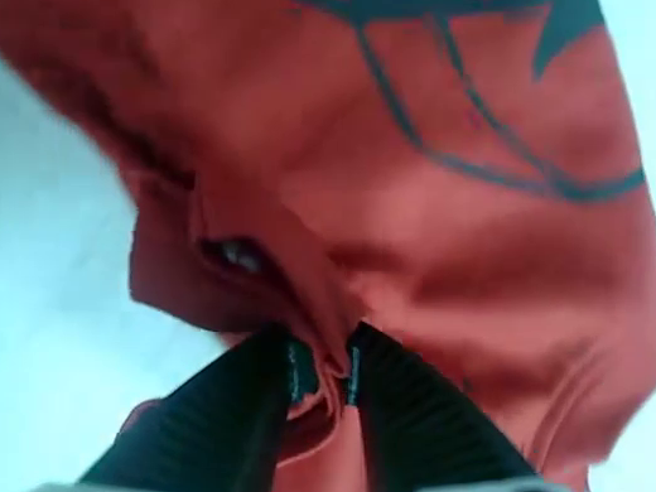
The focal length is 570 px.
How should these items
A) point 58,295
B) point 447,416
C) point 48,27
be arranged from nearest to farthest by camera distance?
point 447,416
point 48,27
point 58,295

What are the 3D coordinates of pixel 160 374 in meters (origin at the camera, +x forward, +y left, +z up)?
(0.174, 0.050, -0.039)

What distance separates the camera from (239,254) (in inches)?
5.56

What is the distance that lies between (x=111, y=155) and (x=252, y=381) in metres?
0.070

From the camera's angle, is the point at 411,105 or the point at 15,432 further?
the point at 15,432

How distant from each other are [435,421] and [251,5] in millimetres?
101

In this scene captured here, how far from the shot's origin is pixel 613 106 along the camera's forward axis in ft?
0.477

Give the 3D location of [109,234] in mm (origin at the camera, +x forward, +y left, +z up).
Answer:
(160, 60, 3)

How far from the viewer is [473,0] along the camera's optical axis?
13.7 centimetres

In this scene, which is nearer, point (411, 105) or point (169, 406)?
point (169, 406)

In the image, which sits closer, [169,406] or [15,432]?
[169,406]

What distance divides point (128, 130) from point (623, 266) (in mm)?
137

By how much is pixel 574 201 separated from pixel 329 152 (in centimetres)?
6.8

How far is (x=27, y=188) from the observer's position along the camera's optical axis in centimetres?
15.6

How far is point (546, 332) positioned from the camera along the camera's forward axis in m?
0.159

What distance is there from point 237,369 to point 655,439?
156mm

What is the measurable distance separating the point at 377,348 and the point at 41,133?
10.3 centimetres

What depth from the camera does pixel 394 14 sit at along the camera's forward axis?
0.137m

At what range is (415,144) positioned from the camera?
145 mm

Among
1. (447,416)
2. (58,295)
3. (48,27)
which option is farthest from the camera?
(58,295)

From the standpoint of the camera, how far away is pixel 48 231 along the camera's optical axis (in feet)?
0.524

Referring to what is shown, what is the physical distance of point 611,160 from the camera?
149mm

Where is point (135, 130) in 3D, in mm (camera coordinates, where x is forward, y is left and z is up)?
(142, 47, 28)
